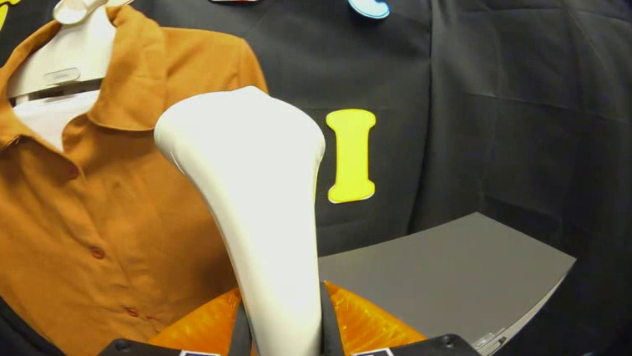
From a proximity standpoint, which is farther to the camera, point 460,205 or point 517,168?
point 460,205

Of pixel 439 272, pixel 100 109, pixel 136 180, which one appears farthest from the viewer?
pixel 439 272

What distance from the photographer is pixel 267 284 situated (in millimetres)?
105

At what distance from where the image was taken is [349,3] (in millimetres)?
707

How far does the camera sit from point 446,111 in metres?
0.964

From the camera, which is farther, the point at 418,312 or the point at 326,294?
the point at 418,312

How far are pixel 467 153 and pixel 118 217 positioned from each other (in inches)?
43.09

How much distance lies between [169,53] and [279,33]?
0.545 meters

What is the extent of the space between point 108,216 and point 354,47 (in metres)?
0.828

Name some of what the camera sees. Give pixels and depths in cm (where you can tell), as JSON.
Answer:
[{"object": "white hanger", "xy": [68, 58]}, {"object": "garment steamer", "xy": [257, 192]}, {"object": "orange shirt", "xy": [81, 209], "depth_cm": 18.9}, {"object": "black cloth wall", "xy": [498, 93], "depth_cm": 80.0}, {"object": "flat grey tabletop", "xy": [456, 267], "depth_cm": 40.3}]

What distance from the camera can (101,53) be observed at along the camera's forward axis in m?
0.184

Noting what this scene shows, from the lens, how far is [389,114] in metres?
0.897

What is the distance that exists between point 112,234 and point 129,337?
172mm

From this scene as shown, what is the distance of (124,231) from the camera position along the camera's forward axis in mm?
214

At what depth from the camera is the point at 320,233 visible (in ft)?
2.898

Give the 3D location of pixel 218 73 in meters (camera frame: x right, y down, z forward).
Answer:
(-0.092, -0.117, 0.234)

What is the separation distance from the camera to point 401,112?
0.922 metres

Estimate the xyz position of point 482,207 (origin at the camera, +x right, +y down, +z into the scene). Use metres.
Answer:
(0.673, 0.139, 0.946)
